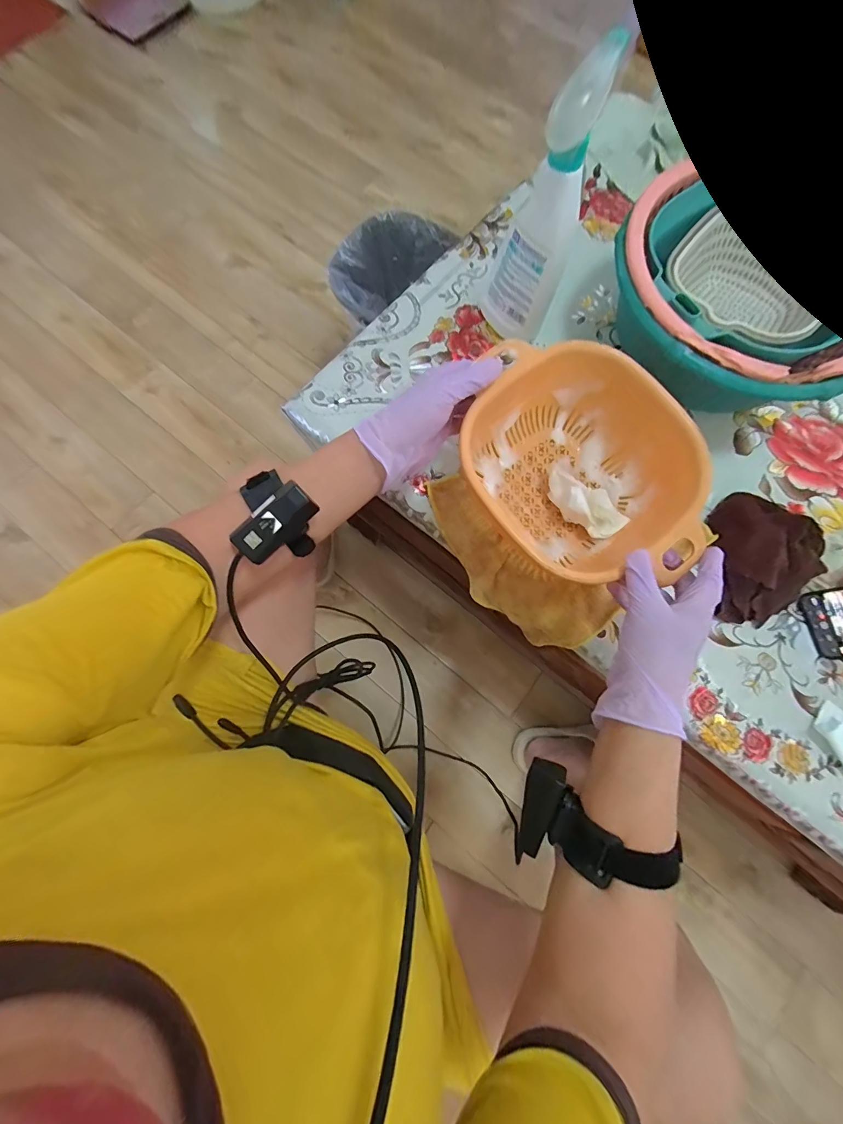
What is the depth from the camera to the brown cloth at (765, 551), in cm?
46.4
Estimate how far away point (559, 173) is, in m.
0.40
